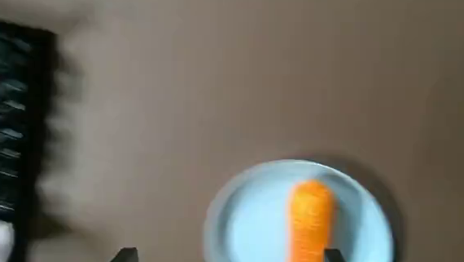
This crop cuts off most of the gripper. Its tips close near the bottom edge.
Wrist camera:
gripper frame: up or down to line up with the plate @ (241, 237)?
down
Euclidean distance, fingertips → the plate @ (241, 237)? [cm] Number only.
19.4
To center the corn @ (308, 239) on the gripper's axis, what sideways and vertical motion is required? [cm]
6.2 right and 5.2 down
